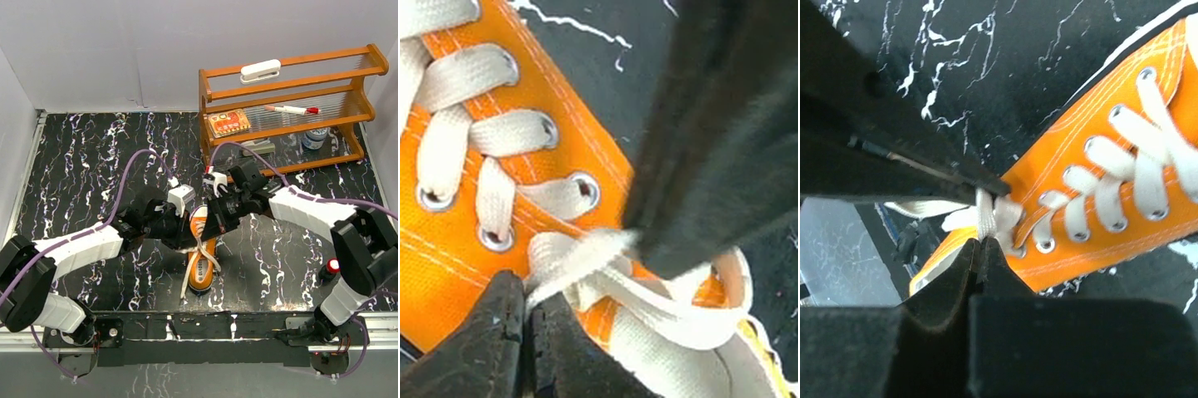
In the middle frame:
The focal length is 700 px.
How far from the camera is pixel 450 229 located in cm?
16.0

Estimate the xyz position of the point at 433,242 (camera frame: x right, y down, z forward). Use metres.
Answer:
(-0.039, 0.010, 0.159)

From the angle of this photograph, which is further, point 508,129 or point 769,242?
point 769,242

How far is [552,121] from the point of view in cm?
16.1

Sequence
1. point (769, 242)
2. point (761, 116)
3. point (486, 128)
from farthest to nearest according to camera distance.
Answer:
point (769, 242) → point (486, 128) → point (761, 116)

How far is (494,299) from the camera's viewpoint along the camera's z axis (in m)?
0.130

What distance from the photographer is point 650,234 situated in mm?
120

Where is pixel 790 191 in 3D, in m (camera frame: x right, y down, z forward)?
(0.031, -0.001, 0.115)

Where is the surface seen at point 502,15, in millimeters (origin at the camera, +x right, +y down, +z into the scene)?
(-23, -43, 162)

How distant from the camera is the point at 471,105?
0.491ft

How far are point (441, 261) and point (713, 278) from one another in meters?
0.068

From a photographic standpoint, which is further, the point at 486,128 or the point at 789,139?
the point at 486,128

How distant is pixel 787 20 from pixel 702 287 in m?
0.103

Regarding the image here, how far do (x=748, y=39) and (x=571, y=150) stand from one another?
0.257 feet

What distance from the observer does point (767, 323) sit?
27.9 cm

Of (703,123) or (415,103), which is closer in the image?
(703,123)

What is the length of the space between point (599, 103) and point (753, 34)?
0.479 feet

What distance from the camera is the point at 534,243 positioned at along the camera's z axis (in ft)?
0.513

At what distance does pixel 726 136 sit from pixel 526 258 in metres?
0.078

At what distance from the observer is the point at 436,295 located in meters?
0.162

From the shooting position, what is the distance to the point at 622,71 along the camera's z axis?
0.236 metres

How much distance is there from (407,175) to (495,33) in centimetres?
3.8

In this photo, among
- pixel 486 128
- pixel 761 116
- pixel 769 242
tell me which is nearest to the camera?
pixel 761 116
